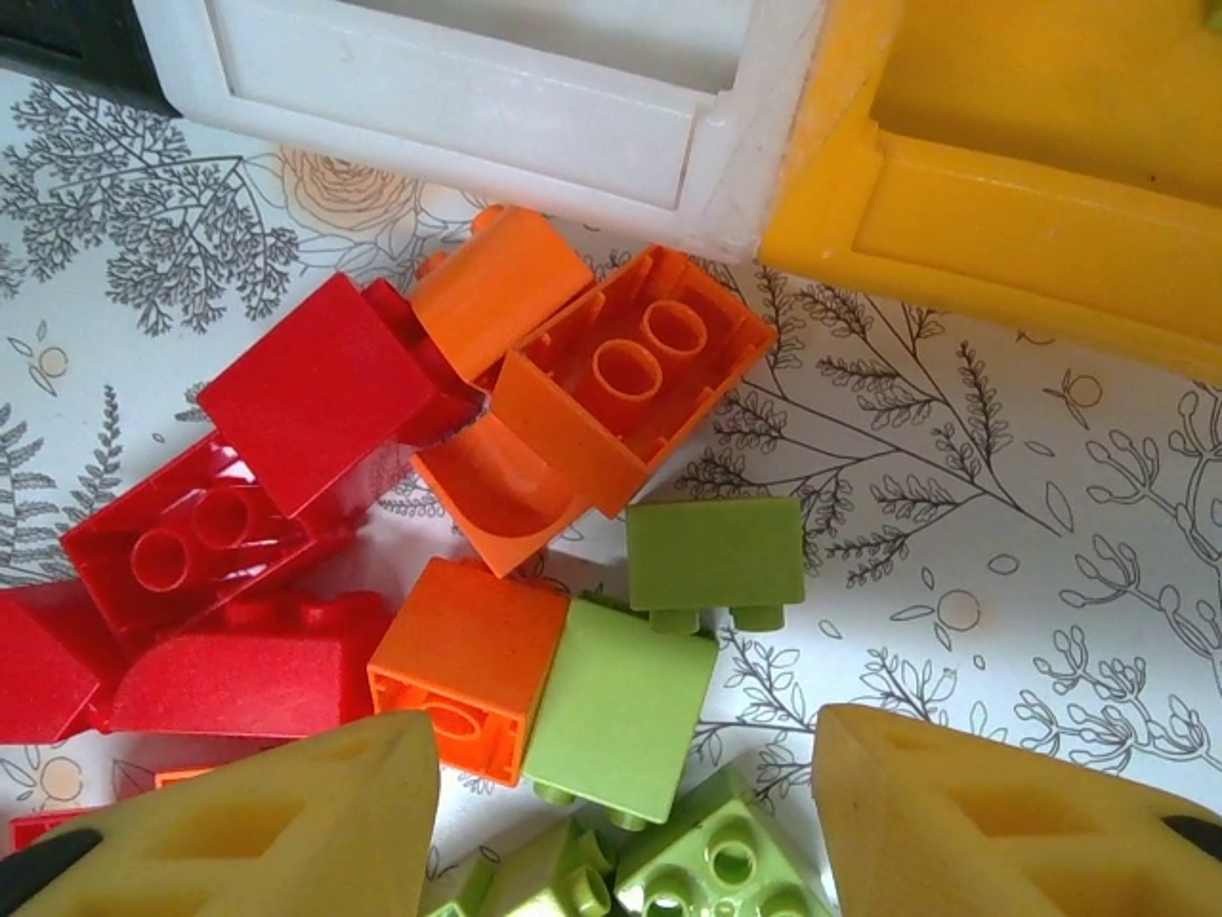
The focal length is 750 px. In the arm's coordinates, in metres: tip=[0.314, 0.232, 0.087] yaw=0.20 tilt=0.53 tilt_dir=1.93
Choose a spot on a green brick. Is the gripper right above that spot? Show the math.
Green brick: at (621, 707)
Going straight down, the gripper lands at: (649, 659)
Error right in the picture ≈ -0.005 m
Error up in the picture ≈ -0.009 m
Picture right, in the arm's axes = (cos(yaw), sin(yaw)) = (cos(0.20), sin(0.20)) = (0.980, 0.199)
Picture up, in the arm's axes = (-sin(yaw), cos(yaw)) = (-0.199, 0.980)
Move = error right × picture right + error up × picture up = -0.005 × (0.980, 0.199) + (-0.009) × (-0.199, 0.980) = (-0.003, -0.010) m
New position = tip + move = (0.314, 0.232) + (-0.003, -0.010) = (0.311, 0.222) m
Length of the move = √((-0.003)² + (-0.010)²) = 0.010 m
Lined up (within 0.02 m)? 0.010 < 0.02, so yes
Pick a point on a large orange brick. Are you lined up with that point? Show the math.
Large orange brick: at (621, 373)
Going straight down, the gripper lands at: (649, 659)
Error right in the picture ≈ -0.002 m
Error up in the picture ≈ 0.055 m
Picture right, in the arm's axes = (cos(yaw), sin(yaw)) = (cos(0.20), sin(0.20)) = (0.980, 0.199)
Picture up, in the arm's axes = (-sin(yaw), cos(yaw)) = (-0.199, 0.980)
Move = error right × picture right + error up × picture up = -0.002 × (0.980, 0.199) + 0.055 × (-0.199, 0.980) = (-0.013, 0.054) m
New position = tip + move = (0.314, 0.232) + (-0.013, 0.054) = (0.301, 0.286) m
Length of the move = √((-0.013)² + 0.054²) = 0.056 m
Lined up (within 0.02 m)? 0.056 ≥ 0.02, so no
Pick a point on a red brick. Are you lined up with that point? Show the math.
Red brick: at (193, 543)
Going straight down, the gripper lands at: (649, 659)
Error right in the picture ≈ -0.093 m
Error up in the picture ≈ 0.025 m
Picture right, in the arm's axes = (cos(yaw), sin(yaw)) = (cos(0.20), sin(0.20)) = (0.980, 0.199)
Picture up, in the arm's axes = (-sin(yaw), cos(yaw)) = (-0.199, 0.980)
Move = error right × picture right + error up × picture up = -0.093 × (0.980, 0.199) + 0.025 × (-0.199, 0.980) = (-0.096, 0.006) m
New position = tip + move = (0.314, 0.232) + (-0.096, 0.006) = (0.218, 0.238) m
Length of the move = √((-0.096)² + 0.006²) = 0.096 m
Lined up (within 0.02 m)? 0.096 ≥ 0.02, so no
